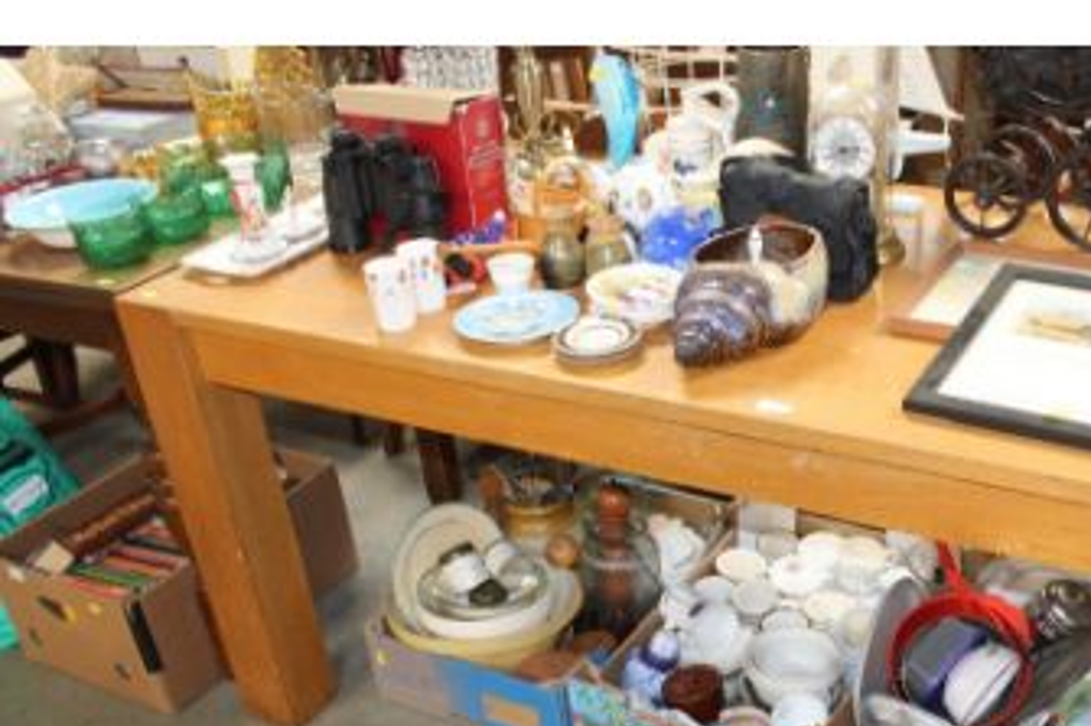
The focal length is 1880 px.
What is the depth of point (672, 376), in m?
2.61
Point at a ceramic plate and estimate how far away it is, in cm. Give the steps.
Location: (516, 317)
Edge pixels: (454, 323), (578, 307)
Span in the image = √((578 - 454)² + (323 - 307)²) = 125 px
True span ≈ 18.3 cm
Depth = focal length · true span / span in the image = 1880 · 18.3 / 125 = 275.2 cm
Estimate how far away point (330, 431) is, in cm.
440.1
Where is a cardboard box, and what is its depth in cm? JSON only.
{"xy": [473, 695], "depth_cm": 325.7}
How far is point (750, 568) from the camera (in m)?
3.37
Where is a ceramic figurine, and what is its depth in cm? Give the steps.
Location: (750, 291)
Edge pixels: (675, 349), (819, 239)
Span in the image = √((819 - 675)² + (349 - 239)²) = 181 px
True span ≈ 25.1 cm
Depth = focal length · true span / span in the image = 1880 · 25.1 / 181 = 260.7 cm
